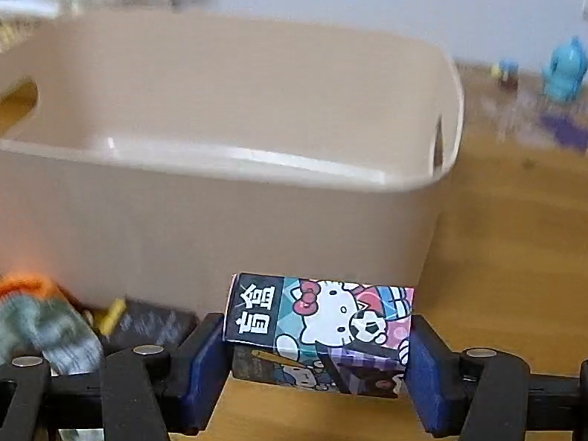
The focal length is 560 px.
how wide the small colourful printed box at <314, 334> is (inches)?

1.1 in

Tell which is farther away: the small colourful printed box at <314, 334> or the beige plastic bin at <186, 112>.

The beige plastic bin

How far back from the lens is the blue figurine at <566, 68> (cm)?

56.3 cm

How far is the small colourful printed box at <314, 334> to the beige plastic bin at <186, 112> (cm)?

33.4 cm

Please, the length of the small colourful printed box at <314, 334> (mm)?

43 mm

